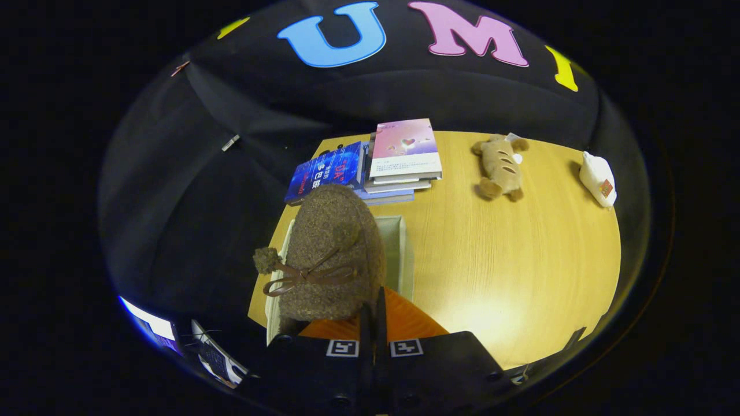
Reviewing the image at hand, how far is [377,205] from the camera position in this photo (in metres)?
0.49

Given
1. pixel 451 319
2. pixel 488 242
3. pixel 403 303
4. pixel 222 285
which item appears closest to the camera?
pixel 403 303

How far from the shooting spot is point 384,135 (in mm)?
494

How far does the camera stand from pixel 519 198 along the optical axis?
36.3 centimetres

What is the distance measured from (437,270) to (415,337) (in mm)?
319

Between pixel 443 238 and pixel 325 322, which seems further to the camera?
pixel 443 238

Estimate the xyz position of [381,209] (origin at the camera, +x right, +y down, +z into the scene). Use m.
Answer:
(0.017, -0.018, 0.480)

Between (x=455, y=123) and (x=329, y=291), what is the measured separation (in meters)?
0.72

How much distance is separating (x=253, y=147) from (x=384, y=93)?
0.67 metres

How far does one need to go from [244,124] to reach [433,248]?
96.8cm

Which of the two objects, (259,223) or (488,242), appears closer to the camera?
(488,242)

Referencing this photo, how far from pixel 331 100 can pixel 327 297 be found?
2.409 ft

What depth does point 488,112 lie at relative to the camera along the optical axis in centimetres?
48.3

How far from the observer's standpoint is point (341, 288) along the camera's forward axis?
0.12 meters

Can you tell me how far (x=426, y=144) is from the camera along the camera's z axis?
43.0cm

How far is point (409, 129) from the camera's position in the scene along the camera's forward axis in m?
0.49

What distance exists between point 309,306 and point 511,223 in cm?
44.2

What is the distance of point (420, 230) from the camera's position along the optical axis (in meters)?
0.42

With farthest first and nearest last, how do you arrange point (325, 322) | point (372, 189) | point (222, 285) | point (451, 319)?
1. point (222, 285)
2. point (372, 189)
3. point (451, 319)
4. point (325, 322)

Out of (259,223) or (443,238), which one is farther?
(259,223)

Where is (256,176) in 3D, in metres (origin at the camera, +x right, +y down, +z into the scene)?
(-0.577, -0.219, 0.780)

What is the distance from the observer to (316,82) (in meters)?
0.49

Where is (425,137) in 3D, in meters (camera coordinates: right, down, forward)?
(0.133, -0.236, 0.447)
